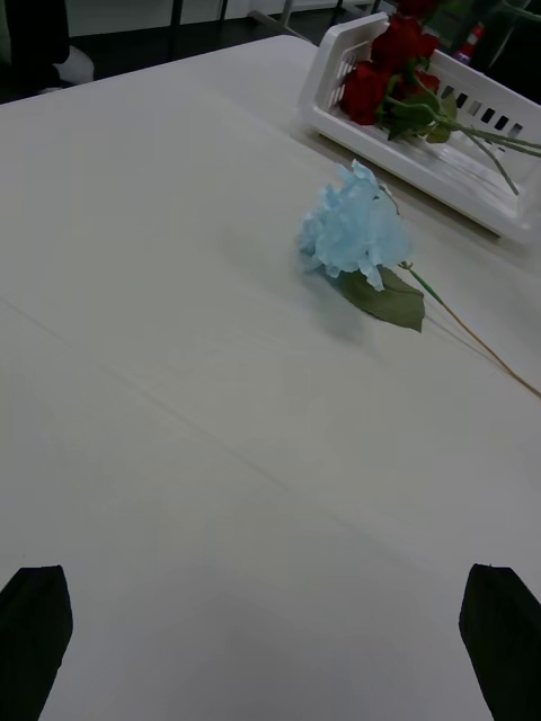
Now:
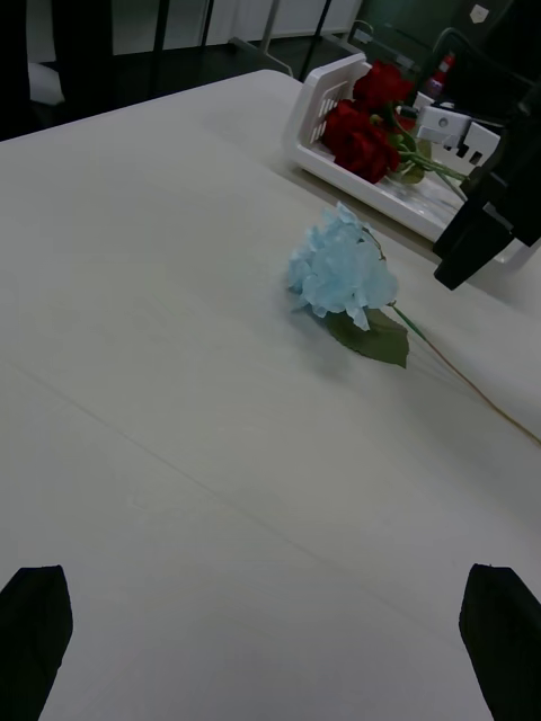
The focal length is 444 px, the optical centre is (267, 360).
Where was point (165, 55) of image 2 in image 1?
[182, 30]
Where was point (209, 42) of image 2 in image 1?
[227, 16]
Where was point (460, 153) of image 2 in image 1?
[487, 117]
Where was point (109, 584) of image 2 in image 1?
[113, 528]
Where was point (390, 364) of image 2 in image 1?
[405, 328]
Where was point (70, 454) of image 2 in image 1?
[76, 403]
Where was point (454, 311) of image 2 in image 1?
[474, 278]
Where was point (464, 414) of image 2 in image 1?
[482, 379]
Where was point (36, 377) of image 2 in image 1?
[43, 329]
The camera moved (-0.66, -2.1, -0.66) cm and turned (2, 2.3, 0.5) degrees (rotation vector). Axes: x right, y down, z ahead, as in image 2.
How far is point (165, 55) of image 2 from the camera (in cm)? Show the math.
Match in image 1: (182, 30)
Lens distortion: too large to triangulate
Estimated depth ≈ 278.9 cm
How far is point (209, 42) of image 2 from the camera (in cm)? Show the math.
Match in image 1: (227, 16)
Lens distortion: too large to triangulate
Estimated depth ≈ 311.0 cm
